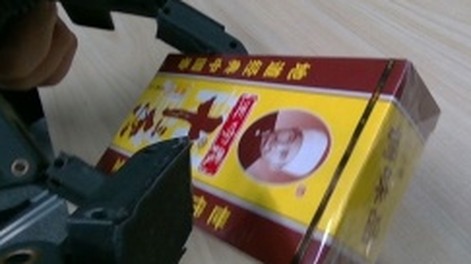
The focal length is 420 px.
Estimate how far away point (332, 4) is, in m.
0.268
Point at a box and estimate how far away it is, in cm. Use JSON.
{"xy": [307, 127], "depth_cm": 11.3}
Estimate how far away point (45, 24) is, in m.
0.181
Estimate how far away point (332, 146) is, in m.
0.105
